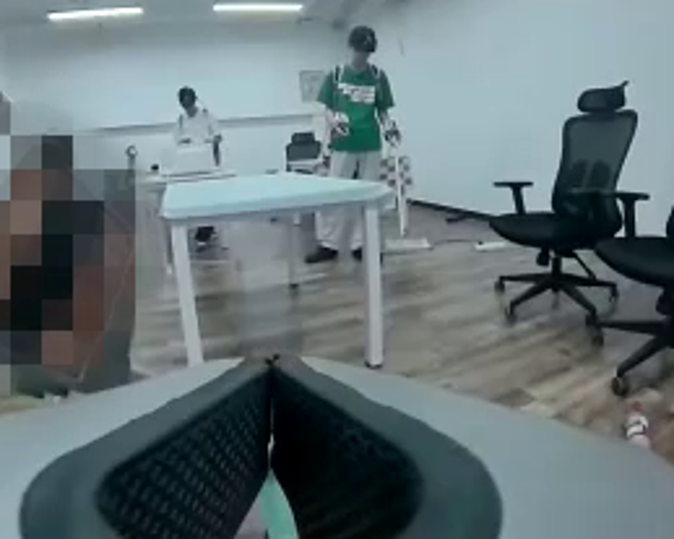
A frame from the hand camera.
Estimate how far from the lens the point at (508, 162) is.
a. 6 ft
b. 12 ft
b
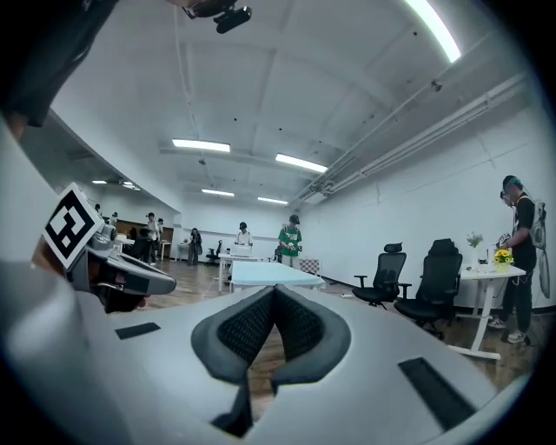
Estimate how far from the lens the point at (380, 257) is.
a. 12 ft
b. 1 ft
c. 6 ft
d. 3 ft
c
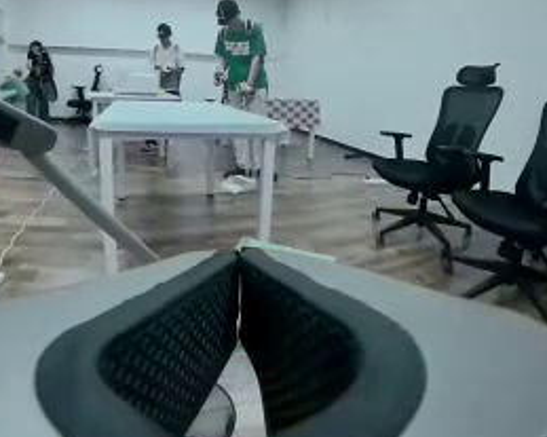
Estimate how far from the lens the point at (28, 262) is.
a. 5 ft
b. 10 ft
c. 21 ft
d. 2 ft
a
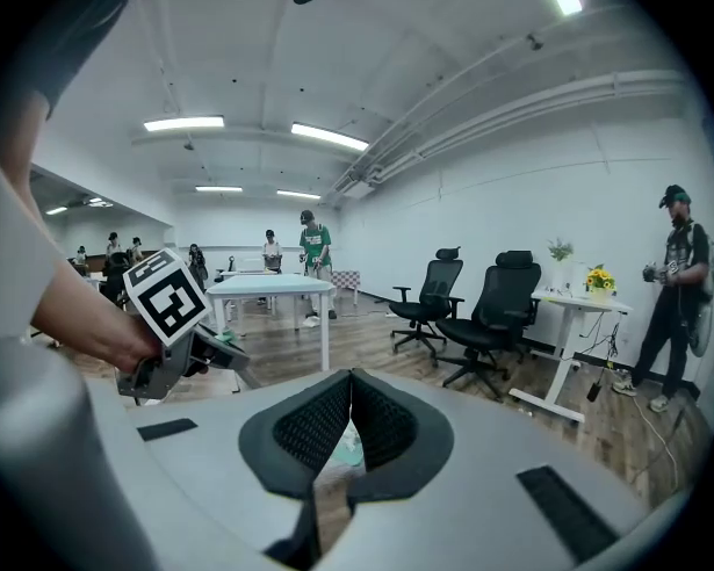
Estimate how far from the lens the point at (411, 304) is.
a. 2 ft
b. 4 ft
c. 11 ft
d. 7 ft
d
